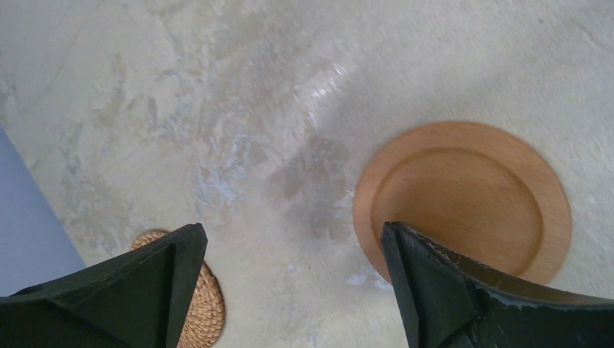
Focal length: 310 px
**Of the woven coaster @ (206, 308) and the smooth coaster @ (463, 199), which is nearer to your fingertips?**
the smooth coaster

